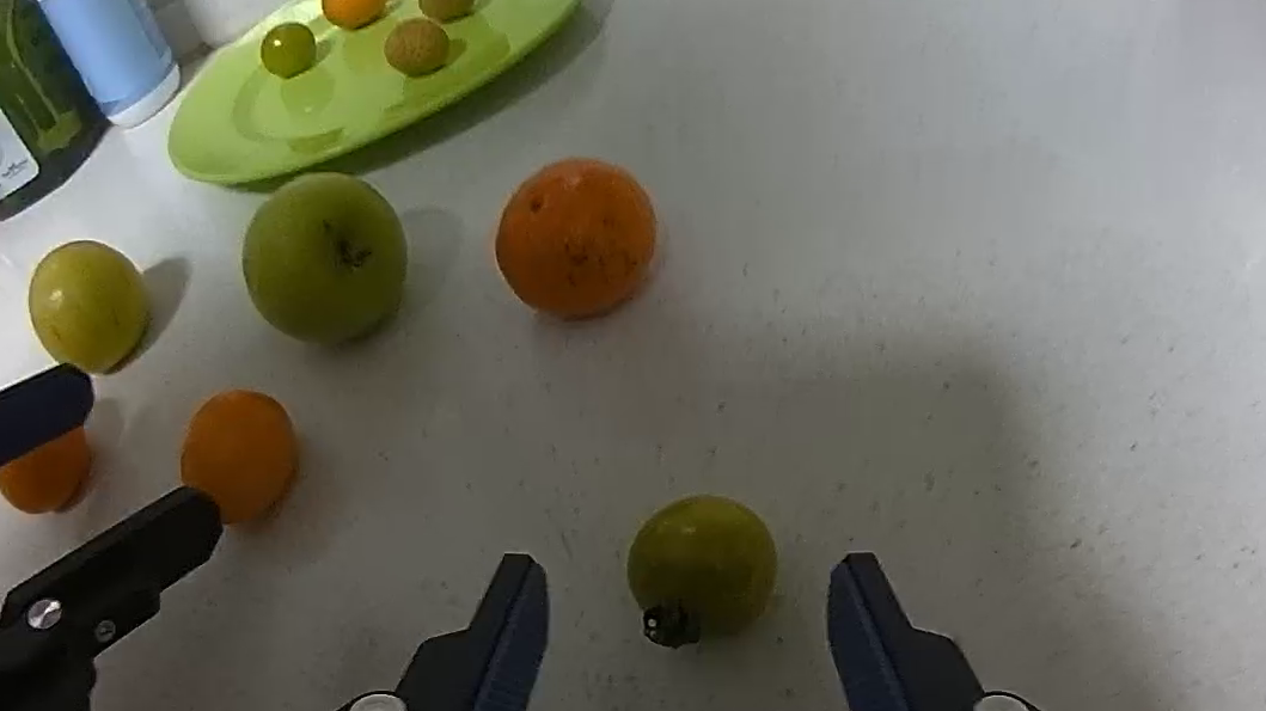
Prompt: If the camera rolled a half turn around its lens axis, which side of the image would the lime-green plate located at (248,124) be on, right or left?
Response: Right.

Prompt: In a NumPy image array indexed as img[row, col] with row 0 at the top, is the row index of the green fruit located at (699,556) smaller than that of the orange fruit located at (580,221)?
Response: No.

